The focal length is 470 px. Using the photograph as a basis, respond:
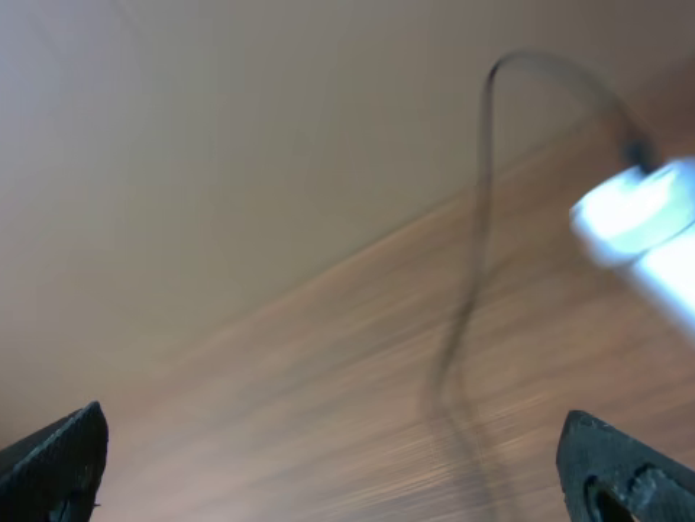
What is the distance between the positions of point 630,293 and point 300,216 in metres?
0.411

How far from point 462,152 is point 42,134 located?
537 mm

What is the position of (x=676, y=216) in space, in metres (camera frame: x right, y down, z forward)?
(0.204, -0.027, 0.295)

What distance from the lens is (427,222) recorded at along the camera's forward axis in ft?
1.940

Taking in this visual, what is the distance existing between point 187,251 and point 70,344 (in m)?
0.295

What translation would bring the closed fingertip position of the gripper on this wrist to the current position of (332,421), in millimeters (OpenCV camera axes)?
(-10, 103, 309)

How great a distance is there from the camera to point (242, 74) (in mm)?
546

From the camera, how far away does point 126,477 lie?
543mm

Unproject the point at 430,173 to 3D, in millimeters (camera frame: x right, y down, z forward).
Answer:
(105, -111, 596)

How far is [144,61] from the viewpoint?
54.2 centimetres

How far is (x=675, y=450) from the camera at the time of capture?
23.1 cm

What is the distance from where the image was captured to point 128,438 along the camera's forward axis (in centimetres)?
62.8

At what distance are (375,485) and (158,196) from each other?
1.564ft

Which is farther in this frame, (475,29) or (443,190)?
(443,190)

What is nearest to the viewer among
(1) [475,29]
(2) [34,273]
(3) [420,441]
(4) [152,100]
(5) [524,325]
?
(3) [420,441]

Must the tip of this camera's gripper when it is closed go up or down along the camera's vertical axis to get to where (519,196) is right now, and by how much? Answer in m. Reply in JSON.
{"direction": "up", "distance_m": 0.103}

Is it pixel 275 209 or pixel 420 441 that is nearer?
pixel 420 441

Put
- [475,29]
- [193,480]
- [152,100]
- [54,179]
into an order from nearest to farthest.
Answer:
[193,480] → [475,29] → [152,100] → [54,179]

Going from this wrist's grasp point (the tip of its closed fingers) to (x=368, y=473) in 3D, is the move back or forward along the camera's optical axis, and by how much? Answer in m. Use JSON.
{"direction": "forward", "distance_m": 0.239}

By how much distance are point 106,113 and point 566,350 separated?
0.571 metres

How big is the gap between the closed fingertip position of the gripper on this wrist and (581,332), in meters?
0.277

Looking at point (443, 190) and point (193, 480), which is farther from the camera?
point (443, 190)

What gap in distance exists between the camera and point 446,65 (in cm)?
53.6

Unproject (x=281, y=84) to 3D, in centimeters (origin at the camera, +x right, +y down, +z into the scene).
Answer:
(-7.8, -20.8, 55.0)

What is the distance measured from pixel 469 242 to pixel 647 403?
0.259 meters

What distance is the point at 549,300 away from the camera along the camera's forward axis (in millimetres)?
360

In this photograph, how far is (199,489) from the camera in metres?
0.440
